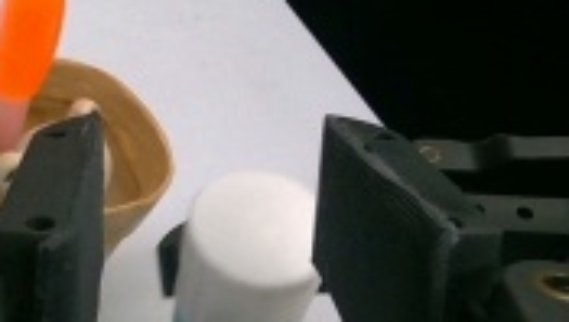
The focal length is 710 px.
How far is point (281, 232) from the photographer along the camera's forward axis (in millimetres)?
152

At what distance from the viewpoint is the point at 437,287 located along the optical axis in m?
0.078

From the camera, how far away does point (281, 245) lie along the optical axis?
0.150 metres

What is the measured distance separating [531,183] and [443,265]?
11.1 cm

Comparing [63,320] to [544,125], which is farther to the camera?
[544,125]

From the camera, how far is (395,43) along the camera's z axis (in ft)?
3.492

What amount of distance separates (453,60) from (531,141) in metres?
0.873

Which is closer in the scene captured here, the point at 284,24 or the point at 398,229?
the point at 398,229

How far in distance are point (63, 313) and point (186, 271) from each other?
0.076 meters

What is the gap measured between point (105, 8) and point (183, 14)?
0.229ft

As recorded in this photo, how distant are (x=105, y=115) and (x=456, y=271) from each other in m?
0.201

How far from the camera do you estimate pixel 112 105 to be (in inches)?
10.07

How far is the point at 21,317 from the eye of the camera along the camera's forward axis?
7.0 cm

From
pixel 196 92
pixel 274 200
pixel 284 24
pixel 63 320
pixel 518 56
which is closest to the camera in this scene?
pixel 63 320

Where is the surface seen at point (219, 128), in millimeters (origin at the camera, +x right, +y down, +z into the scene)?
(-40, -19, 422)

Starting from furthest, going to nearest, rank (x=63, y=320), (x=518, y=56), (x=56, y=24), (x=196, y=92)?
(x=518, y=56) > (x=196, y=92) > (x=56, y=24) > (x=63, y=320)

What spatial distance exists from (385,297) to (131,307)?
225 millimetres

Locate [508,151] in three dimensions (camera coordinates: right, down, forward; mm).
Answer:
(52, -2, 180)

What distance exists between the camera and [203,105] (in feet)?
1.401

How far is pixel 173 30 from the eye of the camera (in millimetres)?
459

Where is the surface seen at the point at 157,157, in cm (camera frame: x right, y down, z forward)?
(-4.6, -0.1, 24.9)

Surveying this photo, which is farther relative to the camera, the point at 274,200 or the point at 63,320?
the point at 274,200

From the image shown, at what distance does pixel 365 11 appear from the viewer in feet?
3.527
